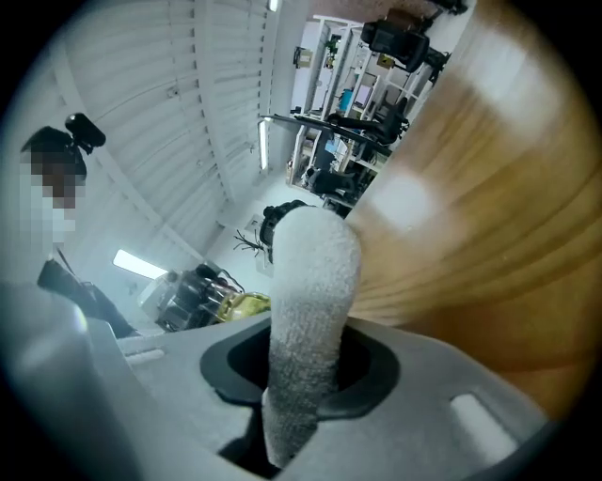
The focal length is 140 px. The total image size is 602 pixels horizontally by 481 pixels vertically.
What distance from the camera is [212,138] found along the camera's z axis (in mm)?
1799

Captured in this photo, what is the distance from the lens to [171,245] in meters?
2.00

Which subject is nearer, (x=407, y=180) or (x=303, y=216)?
(x=303, y=216)

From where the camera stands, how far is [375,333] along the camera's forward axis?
0.243ft

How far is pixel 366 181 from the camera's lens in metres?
2.21

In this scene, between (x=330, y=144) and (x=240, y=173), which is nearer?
(x=330, y=144)

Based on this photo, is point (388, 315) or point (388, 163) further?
point (388, 163)

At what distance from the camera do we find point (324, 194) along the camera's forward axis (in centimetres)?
242.3

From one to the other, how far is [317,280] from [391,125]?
190.7 cm

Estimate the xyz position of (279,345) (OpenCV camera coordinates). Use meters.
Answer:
(-0.013, 0.061, 0.072)

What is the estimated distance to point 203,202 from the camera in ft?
8.06

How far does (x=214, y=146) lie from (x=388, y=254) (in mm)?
2894

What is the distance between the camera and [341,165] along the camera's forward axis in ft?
6.92

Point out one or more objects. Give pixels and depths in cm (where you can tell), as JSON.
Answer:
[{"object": "bottle", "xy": [243, 305]}, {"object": "cloth", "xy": [306, 311], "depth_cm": 7.1}]

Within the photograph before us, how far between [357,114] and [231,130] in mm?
2523

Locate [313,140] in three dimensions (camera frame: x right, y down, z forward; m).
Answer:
(0.288, -2.577, 3.148)

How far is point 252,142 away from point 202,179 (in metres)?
1.66

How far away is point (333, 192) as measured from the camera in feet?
7.55
